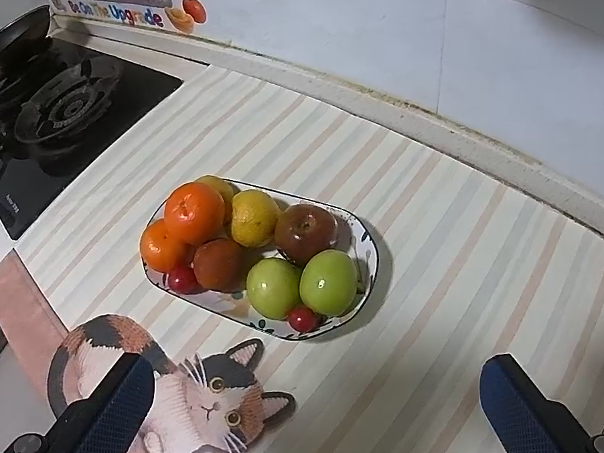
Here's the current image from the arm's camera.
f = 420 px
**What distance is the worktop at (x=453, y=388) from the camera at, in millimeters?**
~366 millimeters

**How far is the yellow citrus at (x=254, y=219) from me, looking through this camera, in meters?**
~0.422 meters

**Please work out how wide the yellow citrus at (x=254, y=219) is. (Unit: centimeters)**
~4.7 centimeters

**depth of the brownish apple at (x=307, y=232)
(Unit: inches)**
~15.9 inches

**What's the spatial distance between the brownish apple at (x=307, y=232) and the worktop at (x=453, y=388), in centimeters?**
~20.9 centimeters

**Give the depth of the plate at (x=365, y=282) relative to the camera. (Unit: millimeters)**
~410 millimeters

